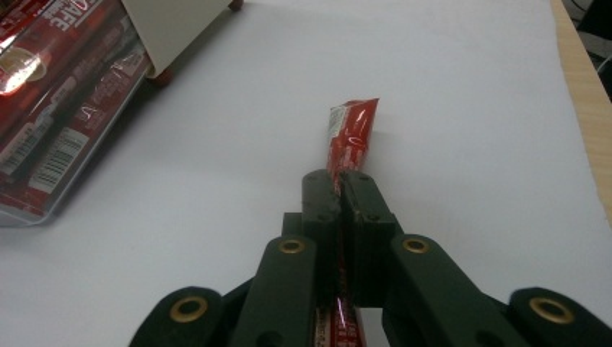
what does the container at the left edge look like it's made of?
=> clear plastic
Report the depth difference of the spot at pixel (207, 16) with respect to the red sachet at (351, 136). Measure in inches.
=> The depth gap between the red sachet at (351, 136) and the farther spot at pixel (207, 16) is 4.0 inches.
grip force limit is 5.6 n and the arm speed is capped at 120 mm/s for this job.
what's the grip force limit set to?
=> the grip force limit is 5.6 n.
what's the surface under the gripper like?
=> it's a table covered with a big white sheet.
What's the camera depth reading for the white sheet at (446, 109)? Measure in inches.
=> The white sheet at (446, 109) lies at roughly 7.5 inches from the camera.
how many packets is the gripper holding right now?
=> it's holding one packet.
